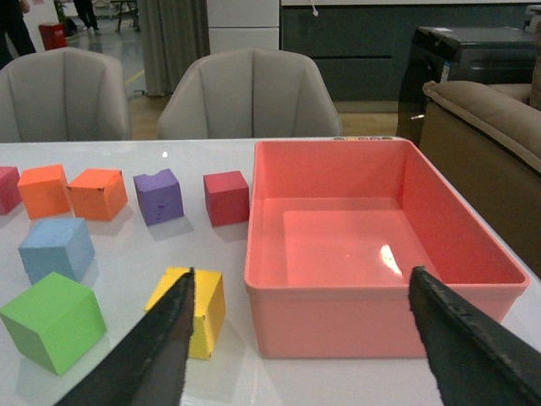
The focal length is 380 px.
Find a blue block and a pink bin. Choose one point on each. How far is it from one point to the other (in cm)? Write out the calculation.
Blue block: at (58, 245), depth ~ 43.8 cm
Pink bin: at (347, 213), depth ~ 59.9 cm
Difference across the image ~ 37.9 cm
Depth difference = 59.9 - 43.8 = 16.1 cm
Total distance = sqrt(difference across the image**2 + depth difference**2) = sqrt(37.9**2 + 16.1**2) = 41.2 cm
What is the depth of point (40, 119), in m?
1.078
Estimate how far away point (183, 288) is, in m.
0.090
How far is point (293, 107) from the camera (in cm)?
103.5
